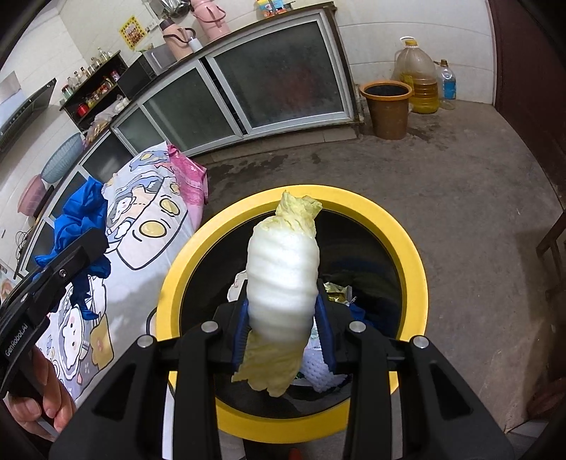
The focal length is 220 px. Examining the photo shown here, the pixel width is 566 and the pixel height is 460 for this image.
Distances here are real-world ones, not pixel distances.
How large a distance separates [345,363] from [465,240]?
30.59 inches

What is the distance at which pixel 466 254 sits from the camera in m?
0.525

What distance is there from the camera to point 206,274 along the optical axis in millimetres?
260

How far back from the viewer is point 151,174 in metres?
0.432

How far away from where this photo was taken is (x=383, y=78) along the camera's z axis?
3.617 feet

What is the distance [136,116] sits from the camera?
3.775 feet

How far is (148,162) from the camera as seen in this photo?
0.479 meters

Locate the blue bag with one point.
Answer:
(81, 226)

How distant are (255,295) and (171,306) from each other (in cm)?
16.8

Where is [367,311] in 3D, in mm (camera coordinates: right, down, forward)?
(127, 123, 295)

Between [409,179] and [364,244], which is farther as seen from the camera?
[409,179]

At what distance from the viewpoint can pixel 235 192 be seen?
45.16 inches

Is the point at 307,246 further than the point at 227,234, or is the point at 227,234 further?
the point at 227,234

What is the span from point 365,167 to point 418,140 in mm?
372

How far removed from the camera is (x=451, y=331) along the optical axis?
16.70 inches

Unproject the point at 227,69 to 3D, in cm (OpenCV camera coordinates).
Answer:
(-27.8, -80.5, 85.1)

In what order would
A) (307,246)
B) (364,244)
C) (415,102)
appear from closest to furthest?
1. (307,246)
2. (364,244)
3. (415,102)

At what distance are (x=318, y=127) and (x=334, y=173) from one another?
1.029 ft
